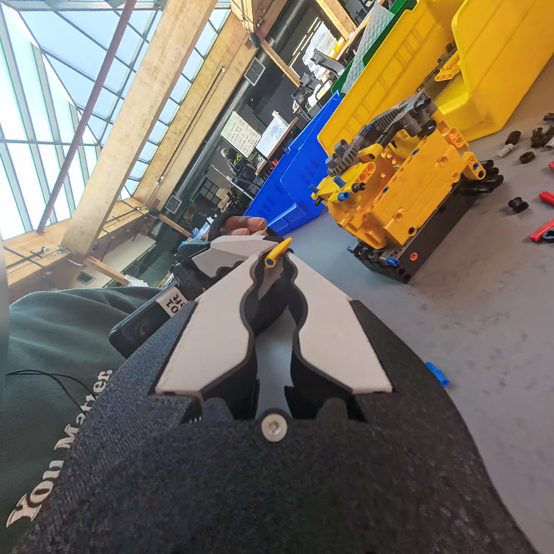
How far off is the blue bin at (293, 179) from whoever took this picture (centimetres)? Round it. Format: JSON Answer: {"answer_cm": 43}
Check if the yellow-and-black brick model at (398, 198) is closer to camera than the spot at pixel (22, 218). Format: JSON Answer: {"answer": true}
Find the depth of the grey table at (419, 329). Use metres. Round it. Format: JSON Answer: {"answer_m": 0.16}
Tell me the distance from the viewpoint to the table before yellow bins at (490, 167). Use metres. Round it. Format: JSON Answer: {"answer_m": 0.17}
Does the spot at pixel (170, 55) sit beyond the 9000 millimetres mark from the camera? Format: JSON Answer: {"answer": false}
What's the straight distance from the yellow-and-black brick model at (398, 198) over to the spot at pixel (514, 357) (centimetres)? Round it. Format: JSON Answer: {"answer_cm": 11}
